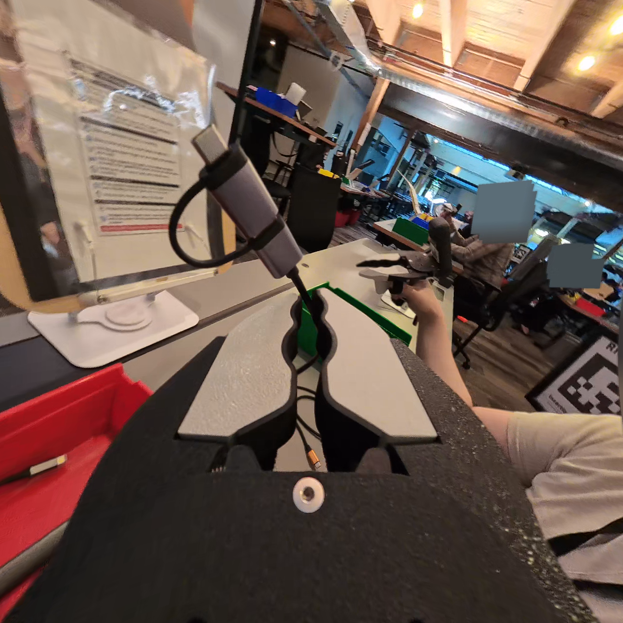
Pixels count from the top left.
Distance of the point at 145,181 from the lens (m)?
Its depth is about 0.357 m.
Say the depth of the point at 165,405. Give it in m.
Depth: 0.070 m.
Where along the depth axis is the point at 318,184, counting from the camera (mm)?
That's 1639 mm.
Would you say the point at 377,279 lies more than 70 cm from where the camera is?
No
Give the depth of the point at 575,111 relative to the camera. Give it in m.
It's about 3.982 m away.
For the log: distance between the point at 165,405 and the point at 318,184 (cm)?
The distance is about 177.4 cm.
